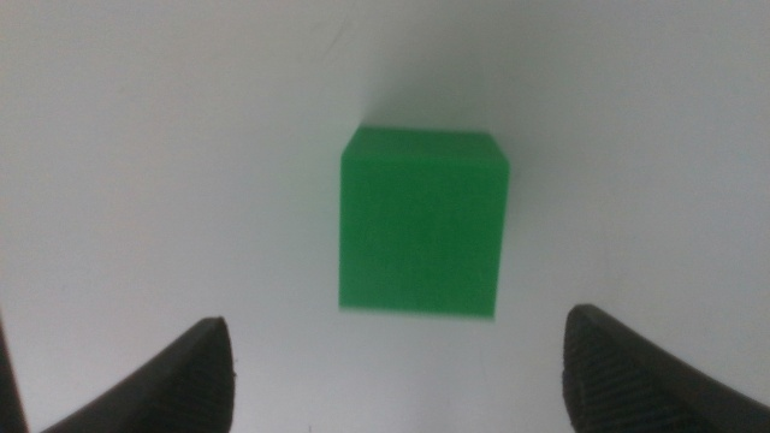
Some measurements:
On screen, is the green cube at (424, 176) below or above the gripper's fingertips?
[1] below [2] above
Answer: 2
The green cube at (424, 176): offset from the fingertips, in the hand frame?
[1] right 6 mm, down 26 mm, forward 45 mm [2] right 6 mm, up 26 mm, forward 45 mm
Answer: 2
